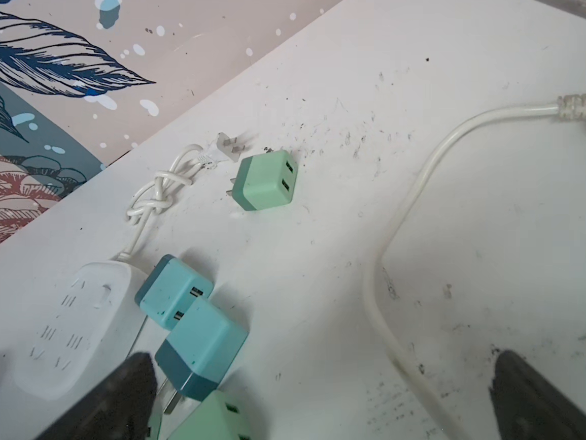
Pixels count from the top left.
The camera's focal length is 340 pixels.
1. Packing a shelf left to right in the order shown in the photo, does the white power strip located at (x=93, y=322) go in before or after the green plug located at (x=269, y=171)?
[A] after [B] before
[B] before
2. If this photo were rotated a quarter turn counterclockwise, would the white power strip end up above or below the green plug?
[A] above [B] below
[B] below
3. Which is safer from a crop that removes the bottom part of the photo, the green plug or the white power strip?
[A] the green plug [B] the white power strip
[A] the green plug
